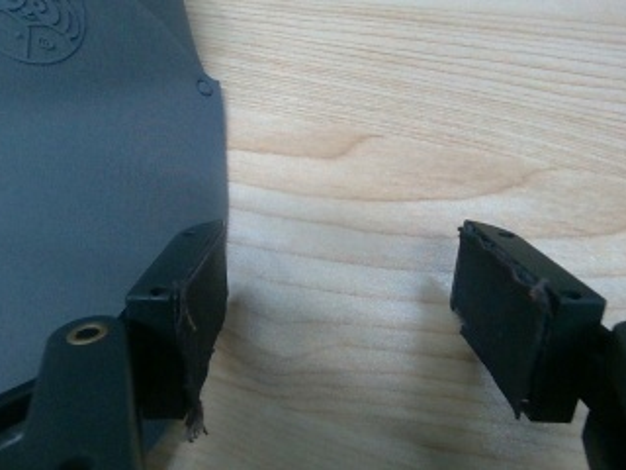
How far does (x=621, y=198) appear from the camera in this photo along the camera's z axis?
129 millimetres

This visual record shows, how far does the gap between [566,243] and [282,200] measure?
0.08 m

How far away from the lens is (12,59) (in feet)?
0.33

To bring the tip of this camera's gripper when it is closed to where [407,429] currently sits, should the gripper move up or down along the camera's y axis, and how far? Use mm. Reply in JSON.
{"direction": "down", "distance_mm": 39}

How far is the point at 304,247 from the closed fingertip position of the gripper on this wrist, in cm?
1.2

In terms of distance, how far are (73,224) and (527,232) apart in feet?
0.39

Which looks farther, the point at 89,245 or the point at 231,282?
the point at 231,282

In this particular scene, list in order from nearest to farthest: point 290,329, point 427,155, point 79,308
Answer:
point 79,308 → point 290,329 → point 427,155

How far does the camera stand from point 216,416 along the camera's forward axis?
0.10m

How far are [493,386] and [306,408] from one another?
0.151 feet

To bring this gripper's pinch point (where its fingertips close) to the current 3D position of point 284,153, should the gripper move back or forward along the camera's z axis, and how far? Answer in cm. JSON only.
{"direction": "forward", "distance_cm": 2.4}

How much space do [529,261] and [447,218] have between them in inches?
2.00

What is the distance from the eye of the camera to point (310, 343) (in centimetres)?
10.8

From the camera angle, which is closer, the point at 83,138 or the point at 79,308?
the point at 79,308

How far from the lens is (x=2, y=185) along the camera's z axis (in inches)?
3.81

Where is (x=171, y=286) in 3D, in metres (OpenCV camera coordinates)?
(-0.023, 0.008, 0.067)

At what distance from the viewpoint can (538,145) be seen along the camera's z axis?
0.14 meters

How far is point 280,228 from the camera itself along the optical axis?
12.4cm

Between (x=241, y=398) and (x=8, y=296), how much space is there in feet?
0.18

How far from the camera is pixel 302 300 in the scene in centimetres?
11.4

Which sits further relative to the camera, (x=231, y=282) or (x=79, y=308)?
(x=231, y=282)

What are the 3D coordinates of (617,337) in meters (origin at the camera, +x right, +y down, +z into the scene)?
(0.045, 0.015, 0.064)

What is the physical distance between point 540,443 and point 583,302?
51mm

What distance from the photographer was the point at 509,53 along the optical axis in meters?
0.16

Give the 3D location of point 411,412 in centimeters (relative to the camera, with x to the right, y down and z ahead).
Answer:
(2.3, 4.2, 10.1)

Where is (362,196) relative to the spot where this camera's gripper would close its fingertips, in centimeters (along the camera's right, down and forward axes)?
(1.0, -1.8, 1.6)

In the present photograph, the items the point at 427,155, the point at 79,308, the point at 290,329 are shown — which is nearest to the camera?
the point at 79,308
